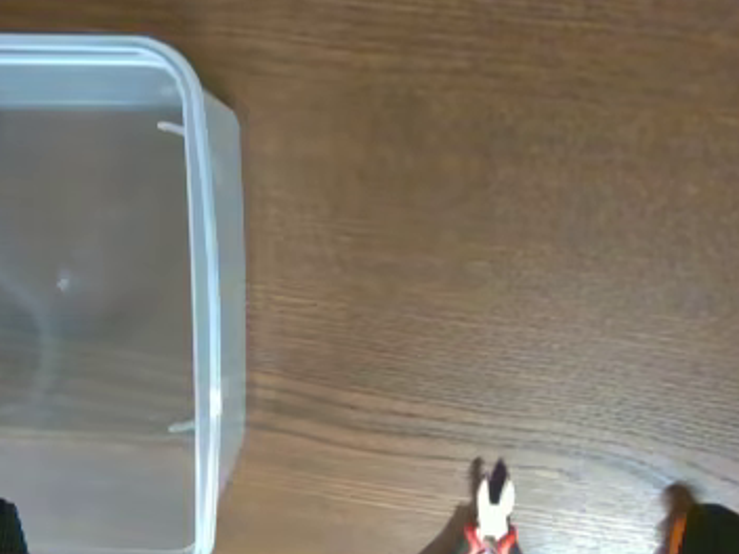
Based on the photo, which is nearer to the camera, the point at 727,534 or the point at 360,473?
the point at 727,534

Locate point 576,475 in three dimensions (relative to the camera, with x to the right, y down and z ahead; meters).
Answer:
(0.097, 0.093, 0.322)

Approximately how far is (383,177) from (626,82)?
0.362 ft

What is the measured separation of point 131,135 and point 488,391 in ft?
0.66

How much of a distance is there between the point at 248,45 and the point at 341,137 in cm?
5.7

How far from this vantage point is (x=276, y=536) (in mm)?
335

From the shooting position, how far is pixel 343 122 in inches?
11.87

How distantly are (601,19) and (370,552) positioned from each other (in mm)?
266

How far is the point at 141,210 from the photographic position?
31.3 centimetres

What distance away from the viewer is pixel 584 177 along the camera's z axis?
0.30m

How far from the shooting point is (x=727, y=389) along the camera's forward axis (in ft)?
1.02

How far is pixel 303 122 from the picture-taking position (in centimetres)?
30.2

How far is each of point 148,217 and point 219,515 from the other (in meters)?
0.15

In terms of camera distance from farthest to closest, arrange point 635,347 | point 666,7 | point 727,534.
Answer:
1. point 635,347
2. point 666,7
3. point 727,534

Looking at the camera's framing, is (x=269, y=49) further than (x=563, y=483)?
No

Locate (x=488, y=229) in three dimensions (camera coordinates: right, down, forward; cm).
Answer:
(5.2, -2.1, 30.6)

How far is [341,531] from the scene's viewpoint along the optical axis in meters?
0.33

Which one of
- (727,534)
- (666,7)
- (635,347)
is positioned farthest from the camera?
(635,347)

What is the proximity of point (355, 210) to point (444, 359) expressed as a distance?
80 mm

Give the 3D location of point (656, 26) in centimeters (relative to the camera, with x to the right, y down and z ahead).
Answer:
(11.9, -10.5, 28.9)

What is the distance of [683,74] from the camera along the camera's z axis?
29.1cm

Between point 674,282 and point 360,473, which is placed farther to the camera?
point 360,473

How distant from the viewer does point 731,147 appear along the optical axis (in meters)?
0.29
